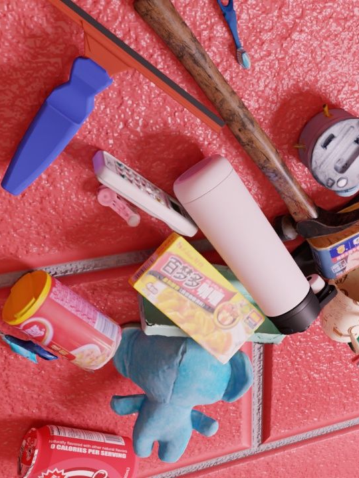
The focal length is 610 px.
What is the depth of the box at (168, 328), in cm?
74.0
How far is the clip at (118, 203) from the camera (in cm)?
66.3
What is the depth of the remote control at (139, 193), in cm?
65.7
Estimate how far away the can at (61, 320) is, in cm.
69.0
